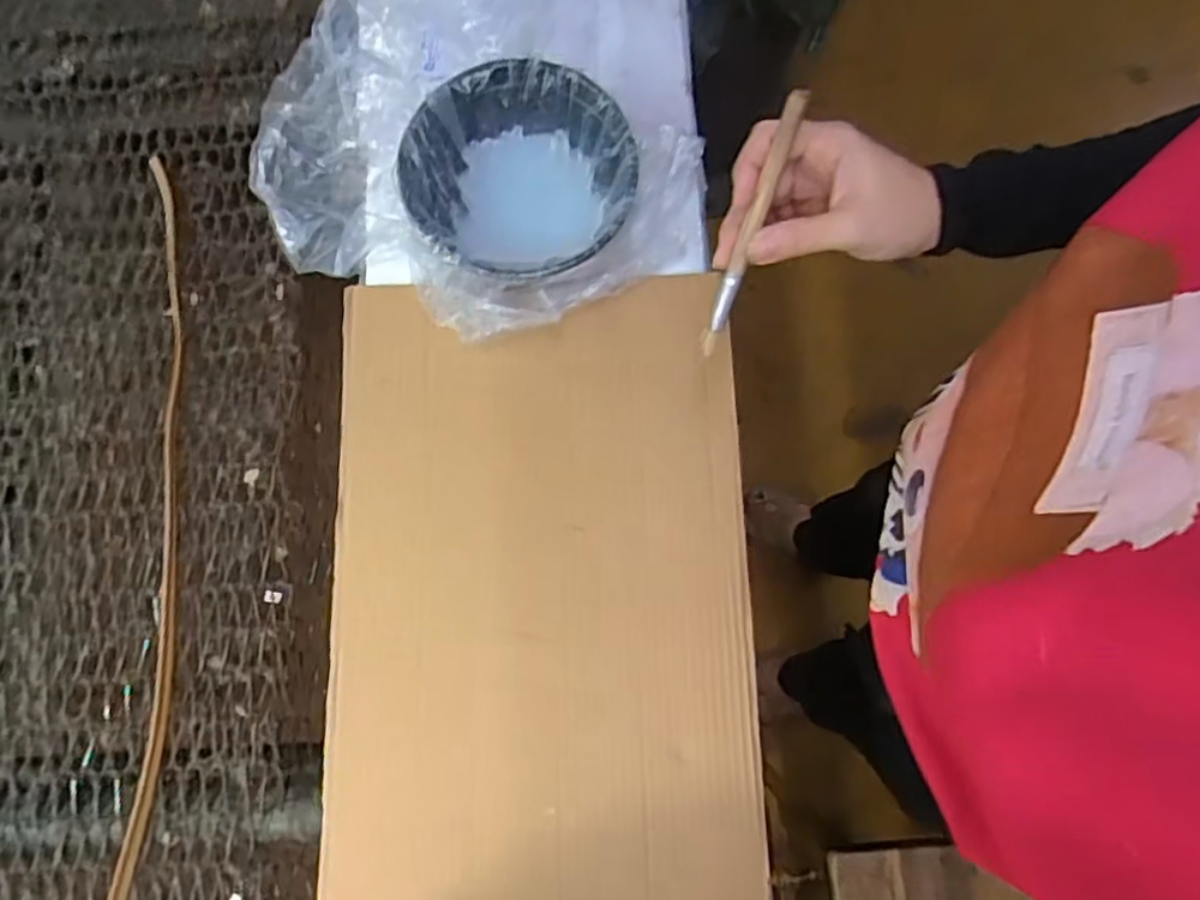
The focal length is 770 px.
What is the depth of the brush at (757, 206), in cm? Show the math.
Edges: (802, 89), (705, 356)
True size across the line of sight ≈ 15.8 cm
Apparent size = √((802 - 705)² + (356 - 89)²) = 284 px
Depth = focal length · true size / apparent size = 770 · 15.8 / 284 = 42.8 cm
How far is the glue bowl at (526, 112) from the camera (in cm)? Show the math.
Edges: (396, 168), (639, 168)
True size across the line of sight ≈ 18.1 cm
Apparent size = 639 - 396 = 243 px
Depth = focal length · true size / apparent size = 770 · 18.1 / 243 = 57.4 cm
